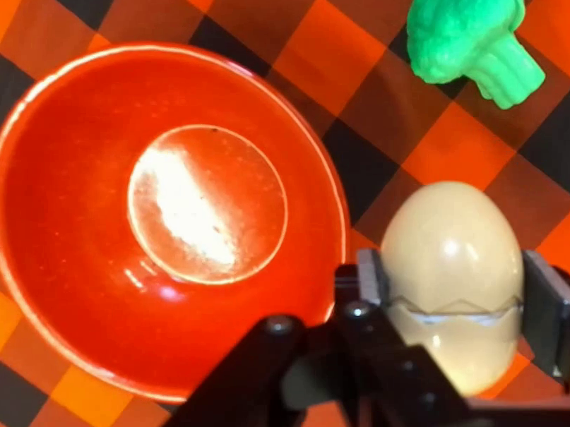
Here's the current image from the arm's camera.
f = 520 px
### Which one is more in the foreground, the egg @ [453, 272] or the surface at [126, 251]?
Pretty sure it's the egg @ [453, 272].

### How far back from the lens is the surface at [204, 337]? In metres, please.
Looks like 0.276 metres.

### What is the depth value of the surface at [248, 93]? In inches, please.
Maybe 8.7 inches.

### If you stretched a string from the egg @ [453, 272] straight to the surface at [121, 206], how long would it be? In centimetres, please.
The distance is about 20.2 centimetres.

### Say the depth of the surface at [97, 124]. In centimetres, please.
The surface at [97, 124] sits about 25.7 centimetres away.

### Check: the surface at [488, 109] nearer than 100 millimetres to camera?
no

